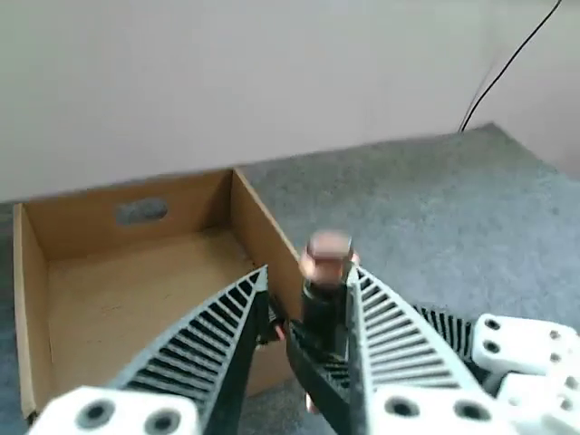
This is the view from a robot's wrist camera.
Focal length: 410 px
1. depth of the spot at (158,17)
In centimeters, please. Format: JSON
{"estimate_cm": 37.4}
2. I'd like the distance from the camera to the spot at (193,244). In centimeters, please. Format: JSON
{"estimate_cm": 39.8}
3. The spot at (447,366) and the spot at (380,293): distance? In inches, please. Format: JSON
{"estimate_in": 1.2}
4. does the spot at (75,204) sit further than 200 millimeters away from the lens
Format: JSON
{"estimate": true}
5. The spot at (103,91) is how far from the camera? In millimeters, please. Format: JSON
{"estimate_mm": 394}
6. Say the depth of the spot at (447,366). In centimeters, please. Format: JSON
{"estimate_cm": 8.6}
